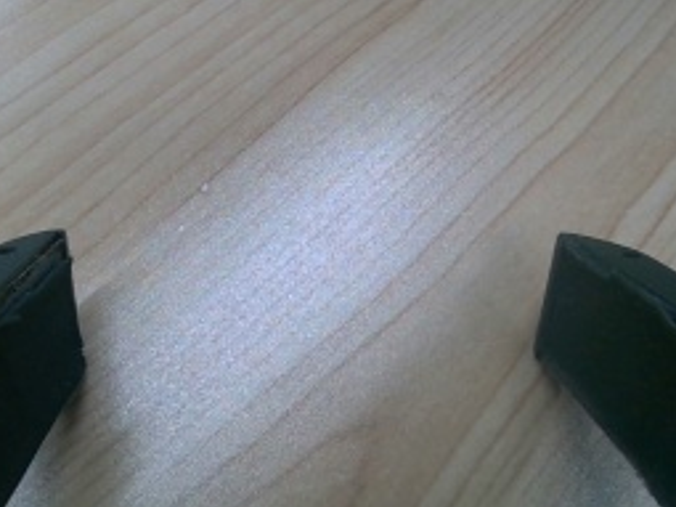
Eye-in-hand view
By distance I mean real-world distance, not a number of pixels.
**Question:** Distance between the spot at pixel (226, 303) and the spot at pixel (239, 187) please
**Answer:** 2.5 centimeters

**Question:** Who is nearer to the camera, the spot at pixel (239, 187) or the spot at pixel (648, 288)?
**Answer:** The spot at pixel (648, 288)

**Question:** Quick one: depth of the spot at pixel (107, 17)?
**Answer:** 13.2 centimeters

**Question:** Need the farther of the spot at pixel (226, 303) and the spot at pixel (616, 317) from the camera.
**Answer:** The spot at pixel (226, 303)

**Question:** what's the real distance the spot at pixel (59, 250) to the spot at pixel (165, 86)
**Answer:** 5.6 centimeters

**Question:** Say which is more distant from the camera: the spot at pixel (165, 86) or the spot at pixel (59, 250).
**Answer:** The spot at pixel (165, 86)

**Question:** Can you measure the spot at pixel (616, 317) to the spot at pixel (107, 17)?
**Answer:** 12.3 centimeters

